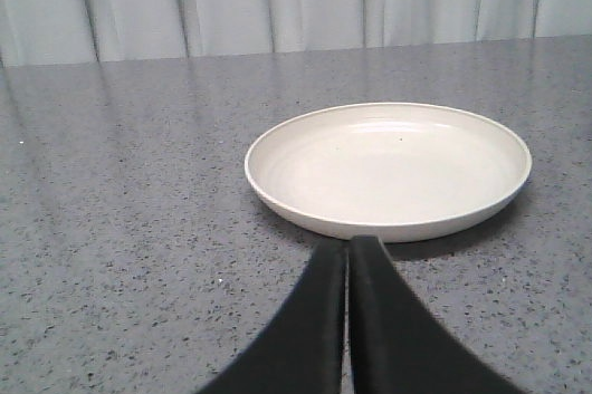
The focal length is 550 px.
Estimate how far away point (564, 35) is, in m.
0.802
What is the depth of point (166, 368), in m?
0.254
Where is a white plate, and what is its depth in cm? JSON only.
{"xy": [395, 171], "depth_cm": 40.9}
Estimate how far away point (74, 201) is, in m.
0.405
